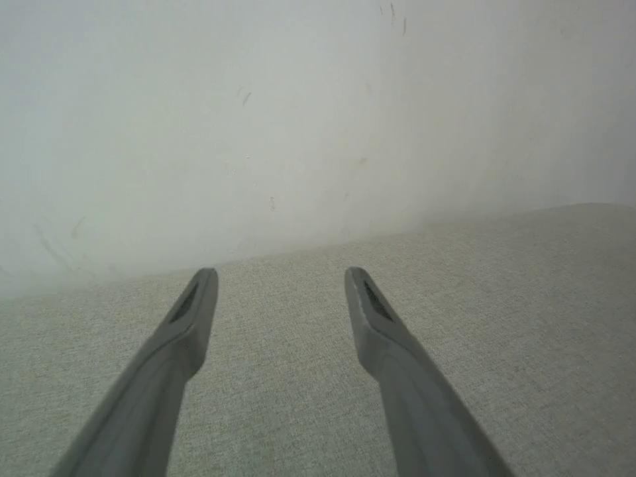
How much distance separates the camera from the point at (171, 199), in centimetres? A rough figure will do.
About 36 cm.
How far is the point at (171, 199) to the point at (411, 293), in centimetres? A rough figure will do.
About 27 cm.
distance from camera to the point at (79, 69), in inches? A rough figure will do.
About 10 in.
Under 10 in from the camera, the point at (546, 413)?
Yes.
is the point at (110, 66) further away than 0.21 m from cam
Yes.
